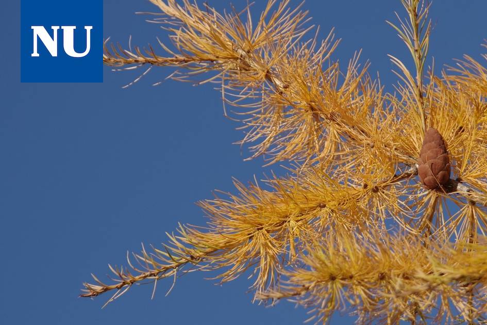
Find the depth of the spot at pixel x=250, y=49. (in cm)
Roughly 71.6 cm.
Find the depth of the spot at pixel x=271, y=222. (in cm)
Roughly 70.2 cm.
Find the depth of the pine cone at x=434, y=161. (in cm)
Roughly 67.2 cm.
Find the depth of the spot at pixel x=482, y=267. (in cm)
Roughly 56.3 cm.
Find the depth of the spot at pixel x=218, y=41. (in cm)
Roughly 70.4 cm.
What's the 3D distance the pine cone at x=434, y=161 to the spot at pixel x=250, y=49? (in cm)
My estimate is 13.0 cm.
